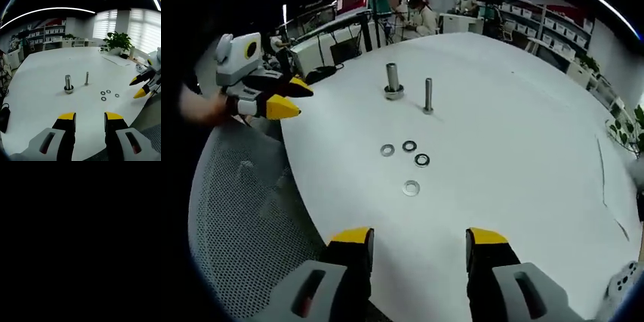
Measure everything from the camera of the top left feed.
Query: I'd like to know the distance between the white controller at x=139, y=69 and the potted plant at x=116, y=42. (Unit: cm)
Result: roughly 51 centimetres
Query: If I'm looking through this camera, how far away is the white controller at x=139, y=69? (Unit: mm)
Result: The white controller at x=139, y=69 sits about 460 millimetres away.
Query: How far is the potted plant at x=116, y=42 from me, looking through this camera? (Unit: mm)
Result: I'd say 754 millimetres.
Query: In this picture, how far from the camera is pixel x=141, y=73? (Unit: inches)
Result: Maybe 8 inches.
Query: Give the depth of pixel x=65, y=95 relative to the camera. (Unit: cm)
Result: Roughly 25 centimetres.
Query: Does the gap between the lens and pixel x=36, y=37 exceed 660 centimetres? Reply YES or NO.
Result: NO
